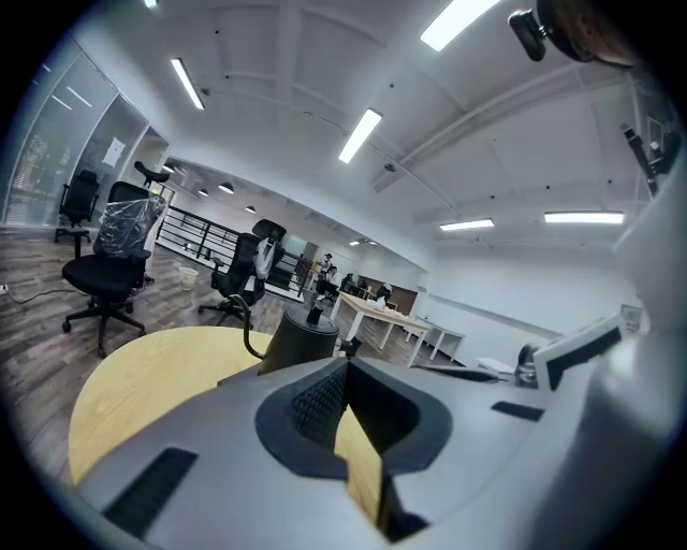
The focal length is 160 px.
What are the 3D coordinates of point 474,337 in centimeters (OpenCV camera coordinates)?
(340.5, 162.9, 345.2)

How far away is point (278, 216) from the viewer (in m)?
5.374

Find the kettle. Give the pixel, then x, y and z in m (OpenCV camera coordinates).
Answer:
[298, 336], at (-0.080, 0.105, 0.265)

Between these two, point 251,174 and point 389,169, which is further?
point 251,174

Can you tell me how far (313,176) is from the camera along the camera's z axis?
3.816 m

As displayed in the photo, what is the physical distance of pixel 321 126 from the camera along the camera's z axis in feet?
9.304

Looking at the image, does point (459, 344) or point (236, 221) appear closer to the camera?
point (459, 344)

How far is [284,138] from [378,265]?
18.051ft

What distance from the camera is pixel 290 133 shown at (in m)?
3.254

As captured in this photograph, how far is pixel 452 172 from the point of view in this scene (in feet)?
8.397

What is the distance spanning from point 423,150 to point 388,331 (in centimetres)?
360.2

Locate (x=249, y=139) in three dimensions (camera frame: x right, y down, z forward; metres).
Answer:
(-2.506, -3.588, 3.124)

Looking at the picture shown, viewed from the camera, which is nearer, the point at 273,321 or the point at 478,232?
the point at 273,321

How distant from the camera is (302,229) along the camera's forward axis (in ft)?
18.632

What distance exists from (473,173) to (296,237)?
17.968 ft

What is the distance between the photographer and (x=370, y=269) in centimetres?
664.7

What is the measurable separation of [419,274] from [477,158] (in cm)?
441.5

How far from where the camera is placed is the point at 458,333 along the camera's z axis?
139.81 inches
